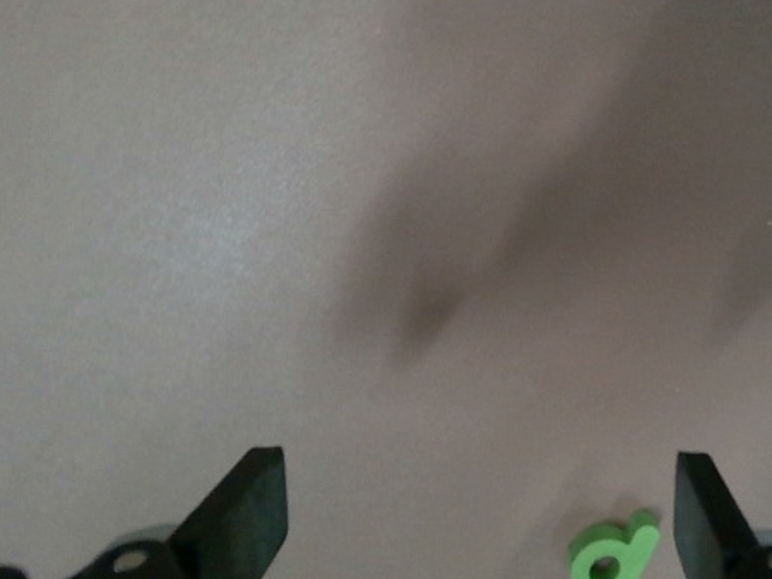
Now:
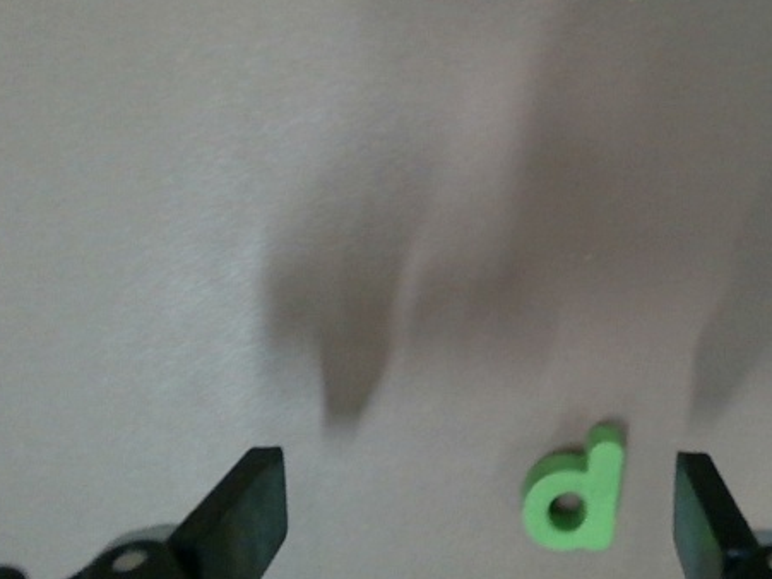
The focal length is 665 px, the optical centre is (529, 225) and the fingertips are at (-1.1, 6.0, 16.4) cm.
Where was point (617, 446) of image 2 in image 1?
[655, 529]
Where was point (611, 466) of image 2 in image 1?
[649, 544]
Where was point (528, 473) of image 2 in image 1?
[578, 534]
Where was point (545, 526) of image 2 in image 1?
[585, 578]
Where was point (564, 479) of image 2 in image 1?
[609, 546]
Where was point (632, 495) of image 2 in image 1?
[650, 567]
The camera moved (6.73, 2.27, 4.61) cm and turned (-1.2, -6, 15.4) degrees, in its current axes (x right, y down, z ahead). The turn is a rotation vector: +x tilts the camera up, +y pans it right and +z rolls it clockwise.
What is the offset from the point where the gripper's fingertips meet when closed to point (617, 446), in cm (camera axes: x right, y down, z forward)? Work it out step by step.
In image 1: (655, 529)
Lens distortion: small
Corrected for the turn = (655, 529) rotated by (1.2, 6, -15.4) degrees = (804, 467)
Shift in x = 804 − 617 = 187 px
Pixels from centre = 804 − 529 = 275 px
Depth = (focal length × move right − pixels from centre × move ahead) / shift = (665 × 6.73 − 275 × 4.61) / 187 = (4475.45 − 1267.75) / 187 = 3207.7 / 187 = 17.2 cm
Right of the camera = (x − centre x) × depth / focal length = (617 − 529) × 17.2 / 665 = 2.3 cm
Down from the camera = (y − centre y) × depth / focal length = (446 − 225) × 17.2 / 665 = 5.7 cm
Offset = (right, down, depth) − fingertips = (2.3, 5.7, 17.2) − (-1.1, 6.0, 16.4) = (3.4, -0.3, 0.8) cm
If I closed now, would that point be between the fingertips? maybe
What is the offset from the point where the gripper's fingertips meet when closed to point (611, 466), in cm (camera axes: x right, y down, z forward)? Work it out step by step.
In image 1: (649, 544)
Lens distortion: small
Corrected for the turn = (649, 544) rotated by (1.2, 6, -15.4) degrees = (802, 483)
Shift in x = 802 − 611 = 191 px
Pixels from centre = 802 − 529 = 273 px
Depth = (focal length × move right − pixels from centre × move ahead) / shift = (665 × 6.73 − 273 × 4.61) / 191 = (4475.45 − 1258.53) / 191 = 3216.92 / 191 = 16.8 cm
Right of the camera = (x − centre x) × depth / focal length = (611 − 529) × 16.8 / 665 = 2.1 cm
Down from the camera = (y − centre y) × depth / focal length = (466 − 225) × 16.8 / 665 = 6.1 cm
Offset = (right, down, depth) − fingertips = (2.1, 6.1, 16.8) − (-1.1, 6.0, 16.4) = (3.2, 0.1, 0.4) cm
If I closed now, would that point be between the fingertips? maybe
